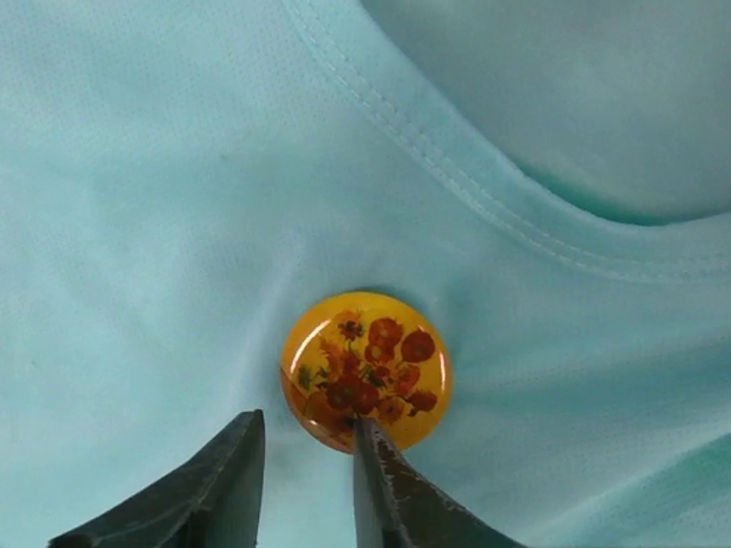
### Is the brooch at x=366, y=371 left or right of the gripper, and by how much (inches)? Answer in JSON. Use signs: + is left.
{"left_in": -0.6}

### How much further along its pointing direction must the tool tip go to reach the level of the brooch at x=366, y=371 (inches)? Answer in JSON.
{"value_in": 0.6}

